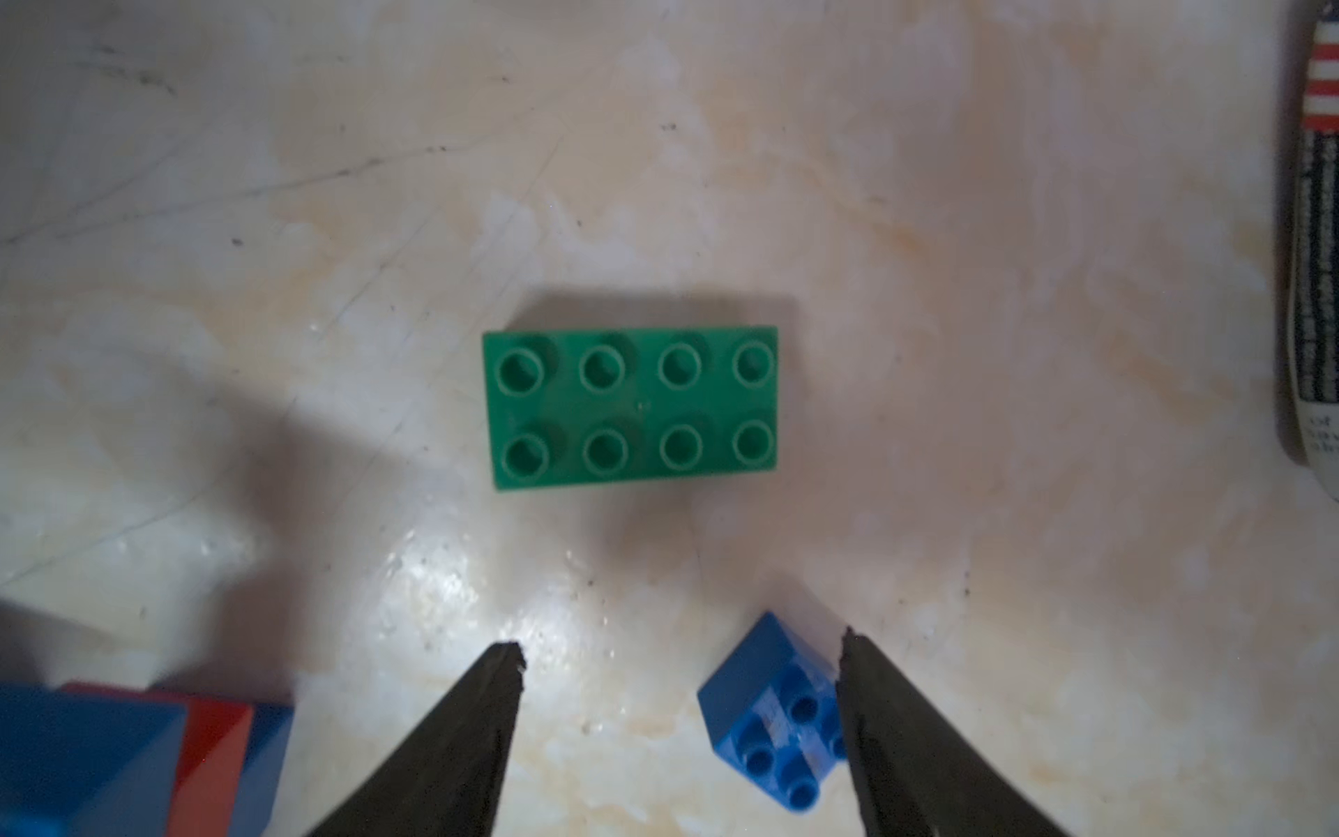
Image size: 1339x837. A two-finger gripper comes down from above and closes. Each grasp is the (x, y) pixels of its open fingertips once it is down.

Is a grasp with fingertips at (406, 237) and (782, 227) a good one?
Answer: No

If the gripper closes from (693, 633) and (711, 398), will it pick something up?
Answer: No

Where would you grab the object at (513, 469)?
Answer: [[631, 283], [635, 511]]

